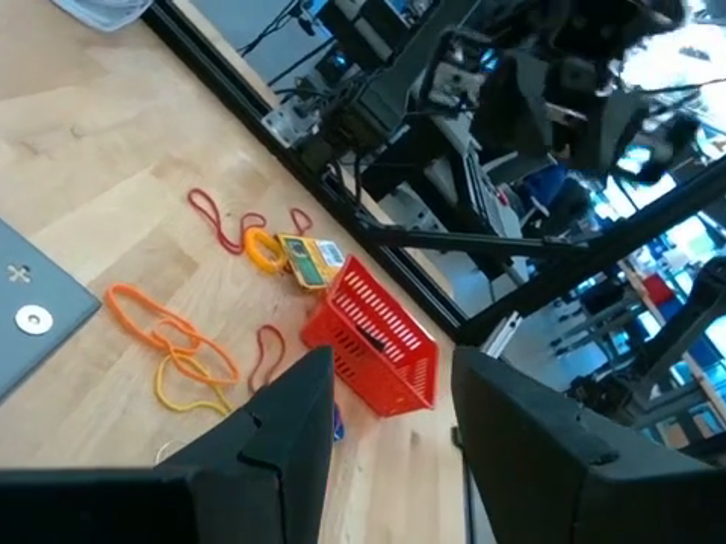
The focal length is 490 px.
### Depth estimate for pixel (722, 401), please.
About 130.5 inches.

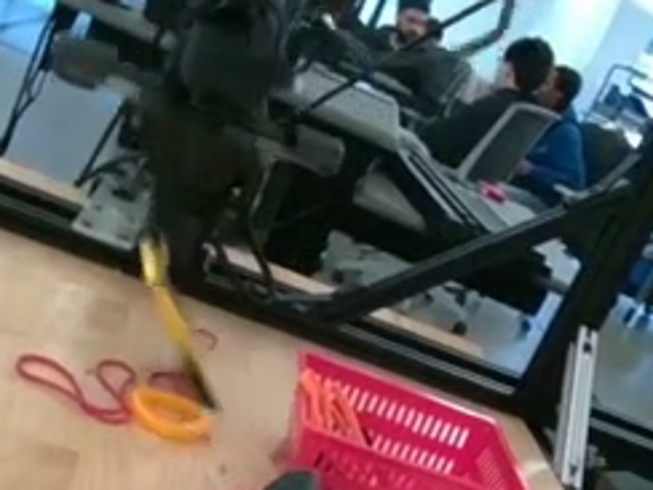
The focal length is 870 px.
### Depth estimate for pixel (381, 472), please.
About 19.4 inches.

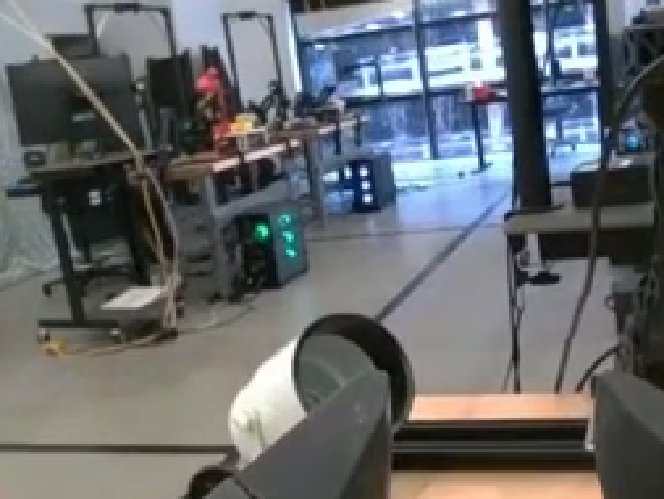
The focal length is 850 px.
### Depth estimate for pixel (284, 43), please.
About 235.1 inches.

